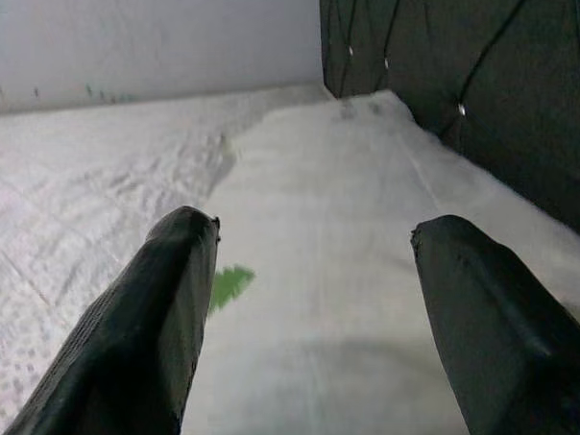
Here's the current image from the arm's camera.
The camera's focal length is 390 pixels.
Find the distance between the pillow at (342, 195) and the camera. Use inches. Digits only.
12.6

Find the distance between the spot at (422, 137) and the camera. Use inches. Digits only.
15.9

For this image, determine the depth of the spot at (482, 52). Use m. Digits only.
0.391

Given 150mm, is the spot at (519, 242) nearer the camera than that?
No

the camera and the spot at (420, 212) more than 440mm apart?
No

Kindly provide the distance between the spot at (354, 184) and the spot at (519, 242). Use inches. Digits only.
5.0

